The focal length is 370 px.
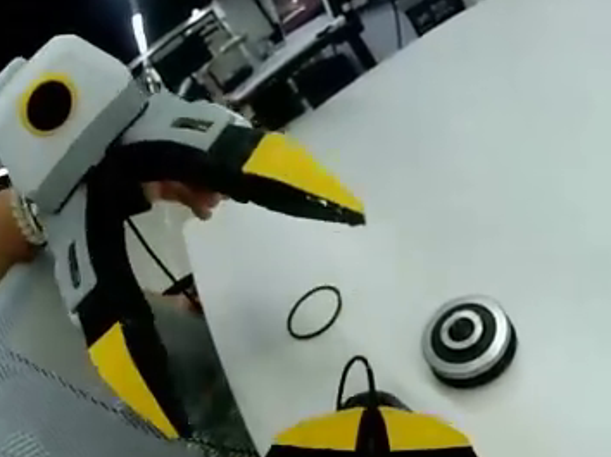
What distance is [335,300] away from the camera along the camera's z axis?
24.0cm

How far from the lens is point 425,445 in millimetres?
75

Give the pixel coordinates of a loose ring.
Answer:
(313, 313)

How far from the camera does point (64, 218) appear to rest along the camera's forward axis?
0.150 m

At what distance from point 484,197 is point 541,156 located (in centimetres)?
5.6

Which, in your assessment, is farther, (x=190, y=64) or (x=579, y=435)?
(x=190, y=64)

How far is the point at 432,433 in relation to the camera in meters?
0.080

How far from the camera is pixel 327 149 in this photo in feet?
1.465

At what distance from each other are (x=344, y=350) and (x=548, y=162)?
0.186 metres

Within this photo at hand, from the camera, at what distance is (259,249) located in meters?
0.358

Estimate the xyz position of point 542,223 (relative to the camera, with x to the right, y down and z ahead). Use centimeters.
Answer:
(13.6, -0.3, 17.9)

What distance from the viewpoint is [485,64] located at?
1.241ft

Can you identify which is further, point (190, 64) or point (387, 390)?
point (190, 64)

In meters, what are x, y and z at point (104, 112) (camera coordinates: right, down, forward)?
(-0.096, -0.052, 0.146)

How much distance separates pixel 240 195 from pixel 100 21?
4690 millimetres

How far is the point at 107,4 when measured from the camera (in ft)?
10.147

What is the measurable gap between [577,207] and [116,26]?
508.4 centimetres

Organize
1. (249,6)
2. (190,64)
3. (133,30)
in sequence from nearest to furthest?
(190,64) < (133,30) < (249,6)
